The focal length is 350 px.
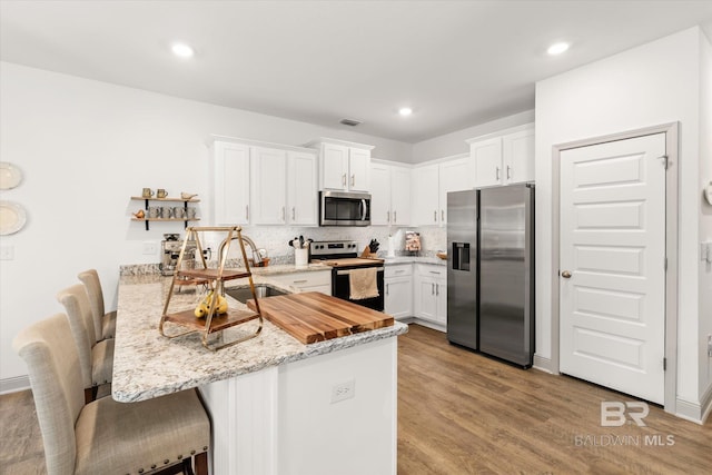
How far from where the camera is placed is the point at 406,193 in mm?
5340

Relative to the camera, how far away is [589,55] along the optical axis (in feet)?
9.33

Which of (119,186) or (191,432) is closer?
(191,432)

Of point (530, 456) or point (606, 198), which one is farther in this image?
point (606, 198)

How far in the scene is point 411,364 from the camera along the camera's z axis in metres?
3.52

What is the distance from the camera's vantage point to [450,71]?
10.3 feet

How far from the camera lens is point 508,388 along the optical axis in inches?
117

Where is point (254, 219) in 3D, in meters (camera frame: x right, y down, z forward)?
(-1.15, -0.20, 3.91)

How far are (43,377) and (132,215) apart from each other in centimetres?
279

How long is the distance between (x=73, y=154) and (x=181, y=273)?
288 cm

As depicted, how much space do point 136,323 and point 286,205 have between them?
105 inches

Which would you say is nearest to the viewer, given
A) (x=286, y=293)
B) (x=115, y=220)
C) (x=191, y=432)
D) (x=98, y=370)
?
(x=191, y=432)

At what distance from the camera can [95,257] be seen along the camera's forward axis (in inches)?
130

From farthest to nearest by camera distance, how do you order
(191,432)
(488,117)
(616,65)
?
(488,117)
(616,65)
(191,432)

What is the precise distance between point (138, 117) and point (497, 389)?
425 centimetres

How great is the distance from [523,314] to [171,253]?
3436mm

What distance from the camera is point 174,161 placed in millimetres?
3678

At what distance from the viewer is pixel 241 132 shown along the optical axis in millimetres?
4133

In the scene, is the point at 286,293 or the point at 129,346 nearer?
the point at 129,346

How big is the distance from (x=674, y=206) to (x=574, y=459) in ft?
6.30

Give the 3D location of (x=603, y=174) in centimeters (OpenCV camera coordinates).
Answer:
(208, -53, 291)

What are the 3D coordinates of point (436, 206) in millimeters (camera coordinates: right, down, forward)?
(1160, -448, 4992)

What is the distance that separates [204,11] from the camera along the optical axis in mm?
2258
